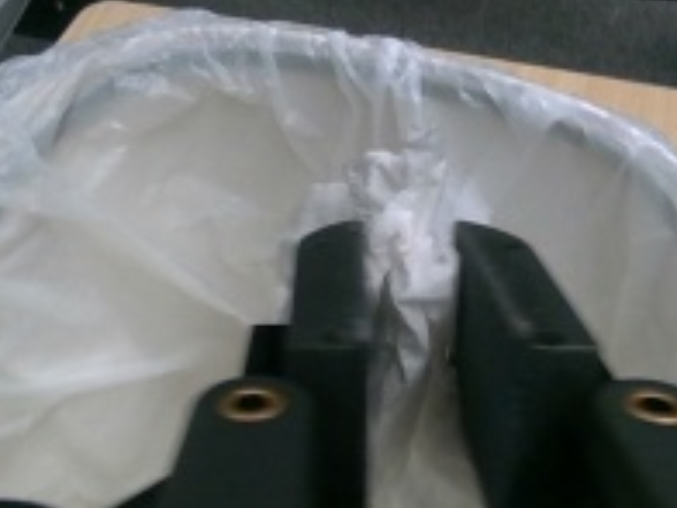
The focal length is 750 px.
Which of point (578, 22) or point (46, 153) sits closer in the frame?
point (46, 153)

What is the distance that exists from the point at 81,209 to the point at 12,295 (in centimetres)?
3.3

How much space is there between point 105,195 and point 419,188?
14.4 cm

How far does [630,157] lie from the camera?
0.19 meters

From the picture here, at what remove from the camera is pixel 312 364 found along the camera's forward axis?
3.04 inches

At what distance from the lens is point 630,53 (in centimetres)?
143.4

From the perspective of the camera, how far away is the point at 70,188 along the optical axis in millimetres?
223

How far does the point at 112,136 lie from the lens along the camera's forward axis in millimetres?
236

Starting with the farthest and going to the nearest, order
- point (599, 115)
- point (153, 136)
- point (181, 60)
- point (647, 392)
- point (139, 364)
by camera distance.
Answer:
1. point (139, 364)
2. point (153, 136)
3. point (181, 60)
4. point (599, 115)
5. point (647, 392)

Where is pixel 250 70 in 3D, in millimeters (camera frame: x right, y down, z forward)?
(-27, -56, 228)

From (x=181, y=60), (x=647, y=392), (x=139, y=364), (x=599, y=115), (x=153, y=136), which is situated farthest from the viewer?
(x=139, y=364)

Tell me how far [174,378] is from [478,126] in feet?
0.51

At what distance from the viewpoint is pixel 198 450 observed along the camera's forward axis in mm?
64

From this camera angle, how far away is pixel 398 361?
98mm

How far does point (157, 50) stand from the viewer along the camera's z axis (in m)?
0.22

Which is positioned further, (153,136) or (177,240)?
(177,240)

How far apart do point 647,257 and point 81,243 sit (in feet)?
0.54

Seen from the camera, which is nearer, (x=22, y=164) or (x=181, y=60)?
(x=22, y=164)

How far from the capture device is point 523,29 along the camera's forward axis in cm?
148.9

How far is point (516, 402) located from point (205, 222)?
0.721 feet

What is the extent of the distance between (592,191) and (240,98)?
110 millimetres

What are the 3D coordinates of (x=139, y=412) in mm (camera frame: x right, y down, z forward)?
(-74, 59, 282)

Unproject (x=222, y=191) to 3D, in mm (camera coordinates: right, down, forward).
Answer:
(-43, -23, 279)
